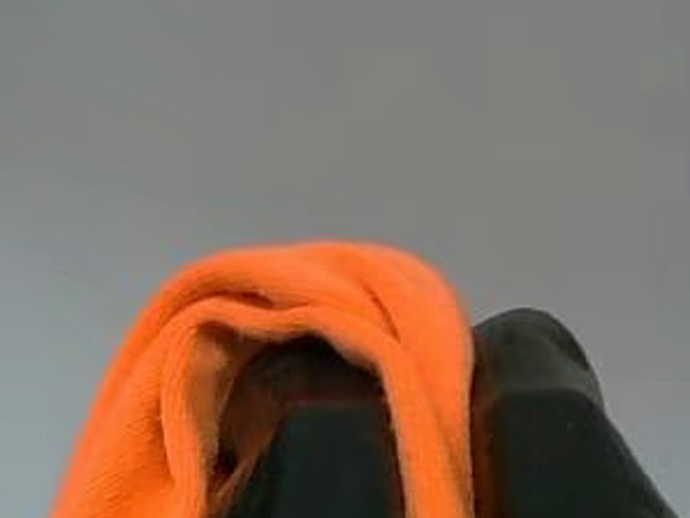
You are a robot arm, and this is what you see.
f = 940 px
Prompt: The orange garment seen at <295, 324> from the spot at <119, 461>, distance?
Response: 21 mm

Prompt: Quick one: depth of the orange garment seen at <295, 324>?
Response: 85 mm

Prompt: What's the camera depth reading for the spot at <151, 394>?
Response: 87 mm

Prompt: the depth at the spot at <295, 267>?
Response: 90 mm

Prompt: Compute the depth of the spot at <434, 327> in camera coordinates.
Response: 83 mm

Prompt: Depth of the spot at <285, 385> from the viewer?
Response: 84 mm

